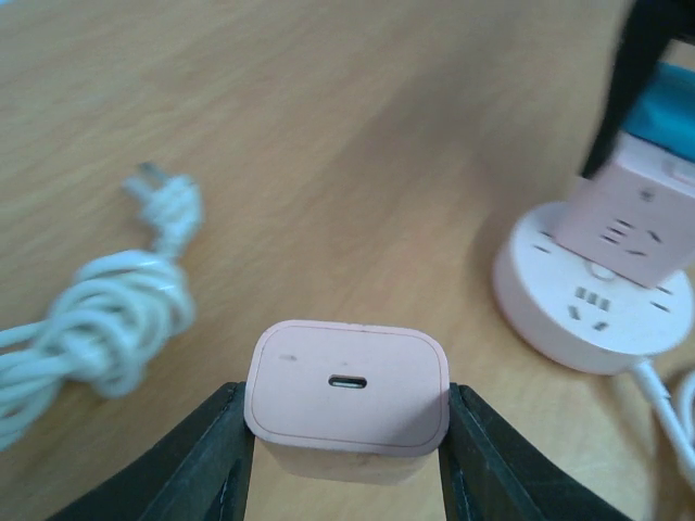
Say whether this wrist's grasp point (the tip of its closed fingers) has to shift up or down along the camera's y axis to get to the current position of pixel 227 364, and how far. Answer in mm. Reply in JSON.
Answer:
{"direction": "down", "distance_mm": 22}

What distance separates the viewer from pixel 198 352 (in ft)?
0.72

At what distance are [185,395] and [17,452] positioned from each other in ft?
0.24

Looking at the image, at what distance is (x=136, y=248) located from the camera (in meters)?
0.25

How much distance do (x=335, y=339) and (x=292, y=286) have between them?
0.15 metres

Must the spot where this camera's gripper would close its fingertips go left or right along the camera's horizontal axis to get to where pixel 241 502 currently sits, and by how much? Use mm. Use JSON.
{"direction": "left", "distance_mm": 22}

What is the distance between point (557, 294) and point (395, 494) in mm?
132

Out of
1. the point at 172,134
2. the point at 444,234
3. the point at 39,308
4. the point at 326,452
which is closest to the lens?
the point at 326,452

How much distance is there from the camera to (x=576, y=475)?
20.9 cm

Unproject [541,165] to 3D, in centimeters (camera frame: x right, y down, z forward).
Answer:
(15.0, -7.0, 32.0)

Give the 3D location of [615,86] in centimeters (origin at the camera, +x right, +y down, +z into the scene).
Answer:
(12.6, -7.9, 19.5)

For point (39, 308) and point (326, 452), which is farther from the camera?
point (39, 308)

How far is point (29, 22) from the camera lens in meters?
0.34

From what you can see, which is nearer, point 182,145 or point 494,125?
point 182,145

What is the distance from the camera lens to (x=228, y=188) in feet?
0.91

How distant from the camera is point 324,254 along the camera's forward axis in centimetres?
26.0

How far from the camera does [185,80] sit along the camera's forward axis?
328 mm

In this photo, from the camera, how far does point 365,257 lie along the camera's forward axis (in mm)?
262

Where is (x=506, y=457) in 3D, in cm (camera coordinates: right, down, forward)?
(2.4, 3.0, 6.3)

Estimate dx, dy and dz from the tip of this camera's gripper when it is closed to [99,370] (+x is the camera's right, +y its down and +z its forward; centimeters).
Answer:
(-10.4, 1.4, 8.2)

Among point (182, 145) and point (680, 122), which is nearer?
point (680, 122)

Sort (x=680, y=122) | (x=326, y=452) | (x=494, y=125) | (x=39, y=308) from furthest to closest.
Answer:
(x=494, y=125) > (x=39, y=308) > (x=680, y=122) > (x=326, y=452)

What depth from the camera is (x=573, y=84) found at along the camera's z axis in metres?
0.38

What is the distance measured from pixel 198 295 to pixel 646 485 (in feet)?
0.82

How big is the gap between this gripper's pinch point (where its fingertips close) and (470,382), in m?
0.15

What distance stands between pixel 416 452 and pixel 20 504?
0.635 feet

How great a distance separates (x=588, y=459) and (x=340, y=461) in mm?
185
